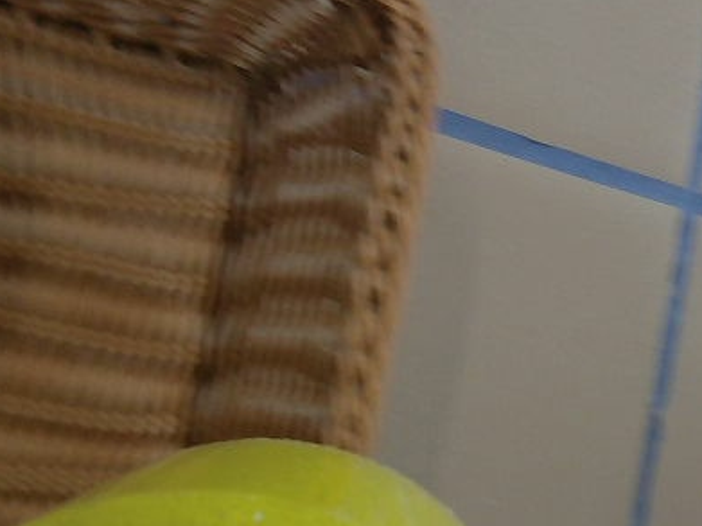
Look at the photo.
Which of these two is further from the camera: the spot at <29, 501>, the spot at <656, 74>? Tell me briefly.
Answer: The spot at <656, 74>, I'd say.
Which is the closer of the two, the spot at <376, 47> or the spot at <433, 176>? Tell me briefly.
Answer: The spot at <376, 47> is in front.
Along the viewing direction, how far away is the spot at <72, 9>? Answer in cm. Tell me briefly.
Answer: Maybe 26.0 centimetres.
depth of the spot at <151, 65>
Answer in cm. Tell me briefly.
Answer: About 27.4 centimetres.
Is the separation between the spot at <512, 358> and the camera under 71 centimetres?
Answer: yes
how far is the spot at <151, 65> from the spot at <72, 9> in real life
Answer in cm. Tell me briefly.
Answer: Straight line: 2.7 centimetres.
